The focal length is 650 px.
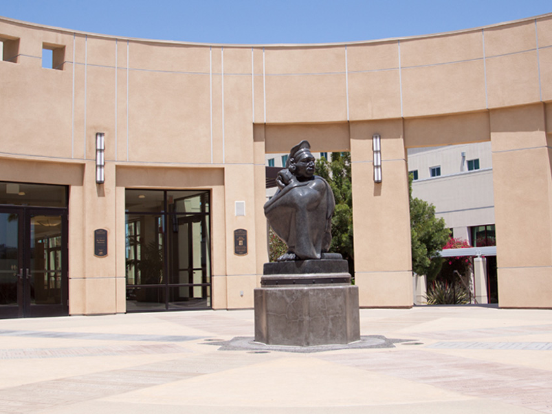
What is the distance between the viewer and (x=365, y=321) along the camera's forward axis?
13358 millimetres

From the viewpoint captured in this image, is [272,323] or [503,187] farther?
[503,187]

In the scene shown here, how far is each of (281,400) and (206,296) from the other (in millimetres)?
13282

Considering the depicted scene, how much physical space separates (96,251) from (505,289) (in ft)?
34.5

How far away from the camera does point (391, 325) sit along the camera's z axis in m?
12.3

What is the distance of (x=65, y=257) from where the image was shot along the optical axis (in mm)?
16897

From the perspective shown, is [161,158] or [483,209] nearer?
[161,158]

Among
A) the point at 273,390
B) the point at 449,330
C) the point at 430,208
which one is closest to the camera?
the point at 273,390

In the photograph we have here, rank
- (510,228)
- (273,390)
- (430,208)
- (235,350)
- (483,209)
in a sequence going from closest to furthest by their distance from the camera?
(273,390), (235,350), (510,228), (430,208), (483,209)

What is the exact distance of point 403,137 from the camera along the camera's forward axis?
17839mm

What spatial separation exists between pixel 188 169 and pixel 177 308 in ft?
12.6

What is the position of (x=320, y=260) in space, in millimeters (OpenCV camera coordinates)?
(618, 739, 9052)

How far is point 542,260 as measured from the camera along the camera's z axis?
16206 mm

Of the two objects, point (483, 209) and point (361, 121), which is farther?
point (483, 209)

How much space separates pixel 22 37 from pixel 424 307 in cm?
1283

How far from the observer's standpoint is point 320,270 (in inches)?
356

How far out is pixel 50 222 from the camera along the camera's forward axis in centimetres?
1685

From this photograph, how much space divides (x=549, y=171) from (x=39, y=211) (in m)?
12.9

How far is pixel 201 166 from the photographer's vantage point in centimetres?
1780

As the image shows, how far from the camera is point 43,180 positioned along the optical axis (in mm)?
16659

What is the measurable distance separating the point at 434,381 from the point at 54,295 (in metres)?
12.9

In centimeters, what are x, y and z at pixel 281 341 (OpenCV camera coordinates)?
(7, 180, 878)

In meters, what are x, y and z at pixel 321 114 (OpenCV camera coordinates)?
(1.26, -2.54, 17.99)
